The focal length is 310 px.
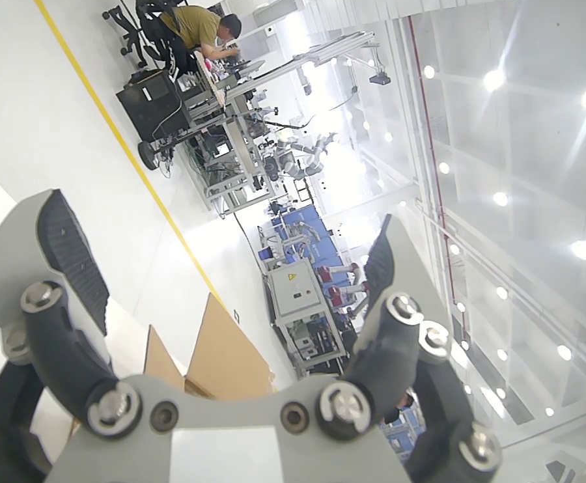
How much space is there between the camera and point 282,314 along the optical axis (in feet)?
16.06

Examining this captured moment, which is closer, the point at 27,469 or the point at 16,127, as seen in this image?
the point at 27,469

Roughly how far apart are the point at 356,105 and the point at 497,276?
446.6 cm

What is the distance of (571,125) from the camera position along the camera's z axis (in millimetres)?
3834

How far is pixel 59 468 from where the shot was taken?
0.06 m

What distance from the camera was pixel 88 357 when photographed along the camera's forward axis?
0.08 m

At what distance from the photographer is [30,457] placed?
2.81 inches

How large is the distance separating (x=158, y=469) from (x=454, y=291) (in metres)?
8.43

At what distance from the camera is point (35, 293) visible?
8.1 centimetres

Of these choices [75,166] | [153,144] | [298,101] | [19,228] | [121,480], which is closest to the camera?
[121,480]

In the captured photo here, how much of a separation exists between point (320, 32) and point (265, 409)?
24.658ft

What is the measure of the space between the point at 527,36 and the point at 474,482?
16.701ft

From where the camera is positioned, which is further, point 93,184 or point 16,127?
point 93,184

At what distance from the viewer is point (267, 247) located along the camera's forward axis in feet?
19.66

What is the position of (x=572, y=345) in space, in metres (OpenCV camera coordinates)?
(4.048, 1.505, 5.154)

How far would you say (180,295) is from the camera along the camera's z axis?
2.39 metres

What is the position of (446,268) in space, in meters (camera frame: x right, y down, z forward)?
(3.270, 0.556, 7.388)

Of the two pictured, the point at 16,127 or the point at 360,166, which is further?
the point at 360,166

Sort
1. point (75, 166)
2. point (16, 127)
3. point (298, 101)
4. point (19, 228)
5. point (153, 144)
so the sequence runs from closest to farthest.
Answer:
point (19, 228) < point (16, 127) < point (75, 166) < point (153, 144) < point (298, 101)

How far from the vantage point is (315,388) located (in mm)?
82

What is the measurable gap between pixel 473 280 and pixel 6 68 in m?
7.84

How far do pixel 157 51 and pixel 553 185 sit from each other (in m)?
5.26

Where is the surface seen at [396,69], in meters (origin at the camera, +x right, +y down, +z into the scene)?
(1.889, -3.079, 5.562)
